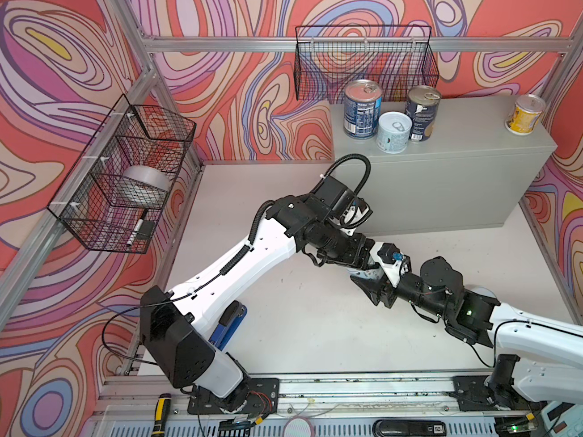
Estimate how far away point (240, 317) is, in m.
0.856
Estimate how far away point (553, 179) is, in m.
1.029
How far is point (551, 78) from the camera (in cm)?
101.6
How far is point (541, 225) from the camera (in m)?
1.109
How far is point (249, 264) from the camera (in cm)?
46.4
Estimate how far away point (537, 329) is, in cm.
51.2
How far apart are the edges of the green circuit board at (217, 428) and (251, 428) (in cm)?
7.3
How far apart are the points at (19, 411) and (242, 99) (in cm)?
89.3
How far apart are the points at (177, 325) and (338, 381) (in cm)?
50.9
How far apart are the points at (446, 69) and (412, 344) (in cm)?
80.2
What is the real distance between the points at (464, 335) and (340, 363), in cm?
35.0
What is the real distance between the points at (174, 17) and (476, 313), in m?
1.015
